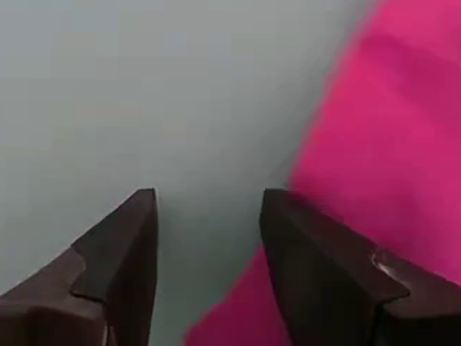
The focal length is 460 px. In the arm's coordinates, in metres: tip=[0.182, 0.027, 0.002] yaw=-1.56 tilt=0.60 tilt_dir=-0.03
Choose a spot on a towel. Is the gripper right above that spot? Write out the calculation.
Towel: at (460, 143)
Going straight down, the gripper lands at: (209, 213)
Offset right in the picture ≈ 0.062 m
Offset up in the picture ≈ 0.017 m
Picture right, in the arm's axes = (cos(yaw), sin(yaw)) = (cos(-1.56), sin(-1.56)) = (0.011, -1.000)
Picture up, in the arm's axes = (-sin(yaw), cos(yaw)) = (1.000, 0.011)
Move = offset right * picture right + offset up * picture up = 0.062 * (0.011, -1.000) + 0.017 * (1.000, 0.011) = (0.018, -0.062) m
Goal = tip + move = (0.182, 0.027) + (0.018, -0.062) = (0.200, -0.035) m
Length of the move = sqrt(0.018^2 + (-0.062)^2) = 0.065 m
Lined up (within 0.02 m)? 0.065 >= 0.02, so no
